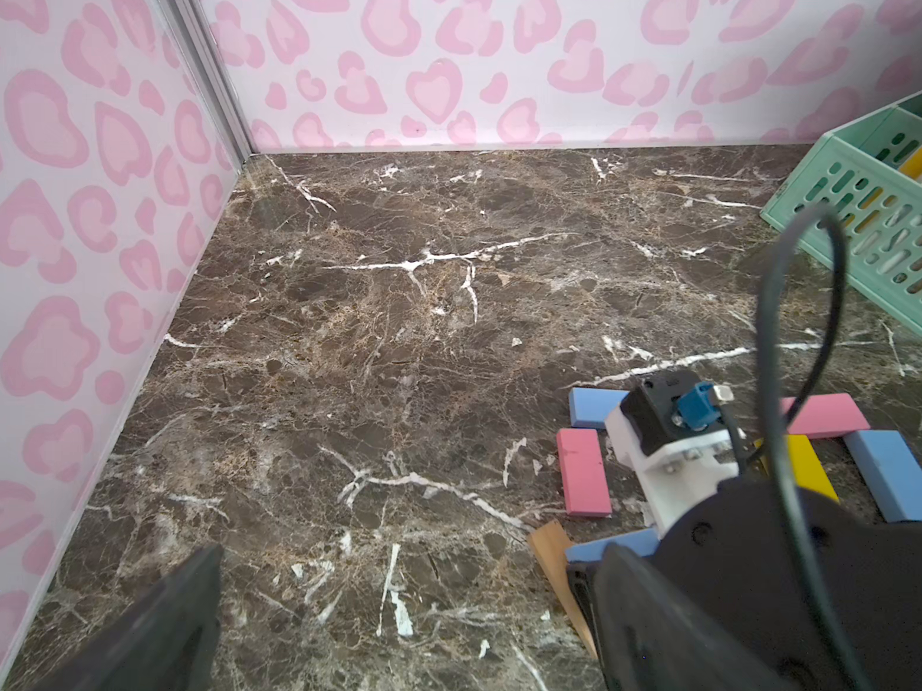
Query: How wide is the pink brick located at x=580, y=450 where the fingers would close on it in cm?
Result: About 3.2 centimeters.
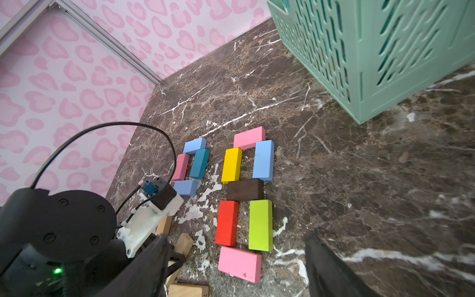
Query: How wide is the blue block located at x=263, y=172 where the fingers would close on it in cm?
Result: About 3.1 centimeters.
